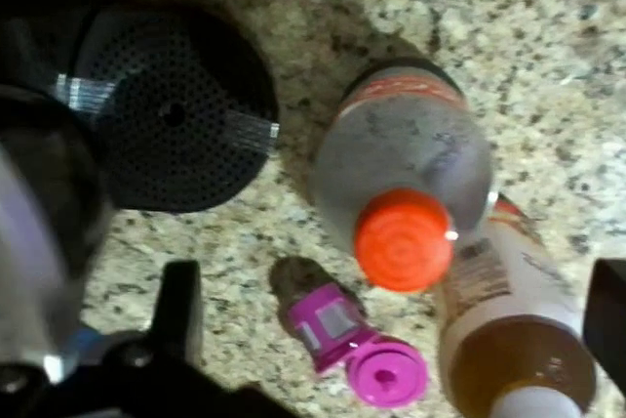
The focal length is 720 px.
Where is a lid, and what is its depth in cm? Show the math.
Pixel: (405, 250)
Opposite edges: (403, 188), (403, 291)
Apparent size = 291 - 188 = 103 px
Physical size ≈ 3.2 cm
Distance from the camera = focal length · physical size / apparent size = 720 · 3.2 / 103 = 22.4 cm
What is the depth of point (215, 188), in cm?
43.0
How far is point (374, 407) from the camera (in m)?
0.50
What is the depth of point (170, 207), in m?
0.44
